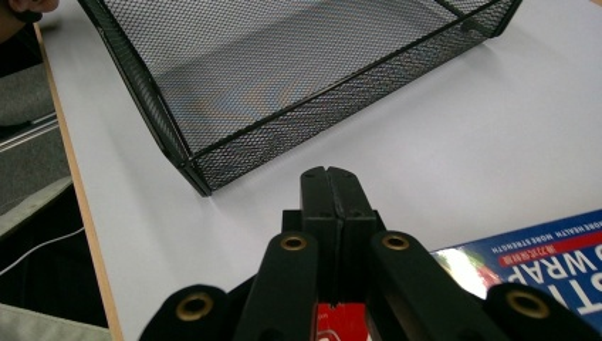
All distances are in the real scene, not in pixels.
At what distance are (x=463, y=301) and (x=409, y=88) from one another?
0.822 feet

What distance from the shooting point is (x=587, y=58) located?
276 mm

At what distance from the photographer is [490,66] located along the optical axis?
0.280 m

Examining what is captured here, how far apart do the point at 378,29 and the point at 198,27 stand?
198mm

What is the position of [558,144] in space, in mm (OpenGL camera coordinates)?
(201, 20, -238)

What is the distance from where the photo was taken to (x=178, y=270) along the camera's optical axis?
215mm

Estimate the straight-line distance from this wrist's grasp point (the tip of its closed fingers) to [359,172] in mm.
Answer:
133

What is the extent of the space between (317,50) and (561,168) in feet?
0.754

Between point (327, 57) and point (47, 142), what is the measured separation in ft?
4.284

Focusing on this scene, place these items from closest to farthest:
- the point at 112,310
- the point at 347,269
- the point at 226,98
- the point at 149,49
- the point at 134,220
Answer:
the point at 347,269, the point at 112,310, the point at 134,220, the point at 226,98, the point at 149,49

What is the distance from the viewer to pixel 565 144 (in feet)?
0.779

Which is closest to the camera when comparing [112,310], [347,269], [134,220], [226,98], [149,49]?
[347,269]

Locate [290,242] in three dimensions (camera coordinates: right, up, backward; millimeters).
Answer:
(-2, -17, -73)

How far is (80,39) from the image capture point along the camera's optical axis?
346 millimetres

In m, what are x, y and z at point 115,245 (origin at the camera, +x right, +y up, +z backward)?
(-0.137, -0.055, -0.227)

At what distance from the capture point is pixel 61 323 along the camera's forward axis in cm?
23.8

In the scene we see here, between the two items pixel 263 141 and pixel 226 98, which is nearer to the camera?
pixel 263 141

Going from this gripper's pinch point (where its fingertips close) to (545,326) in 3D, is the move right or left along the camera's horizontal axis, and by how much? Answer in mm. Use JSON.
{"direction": "right", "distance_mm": 31}

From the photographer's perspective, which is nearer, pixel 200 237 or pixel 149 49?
pixel 200 237

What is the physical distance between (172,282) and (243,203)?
72 millimetres

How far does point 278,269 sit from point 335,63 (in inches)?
10.67

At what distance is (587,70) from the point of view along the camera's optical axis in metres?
0.270

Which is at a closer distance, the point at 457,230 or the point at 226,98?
the point at 457,230

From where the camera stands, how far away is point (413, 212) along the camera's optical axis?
0.726 ft

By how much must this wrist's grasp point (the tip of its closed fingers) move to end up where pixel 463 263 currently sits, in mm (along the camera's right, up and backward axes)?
(71, -39, -39)

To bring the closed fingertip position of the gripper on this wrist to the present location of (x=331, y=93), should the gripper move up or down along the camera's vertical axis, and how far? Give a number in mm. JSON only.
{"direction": "up", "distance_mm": 59}

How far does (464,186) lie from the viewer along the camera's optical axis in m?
0.227
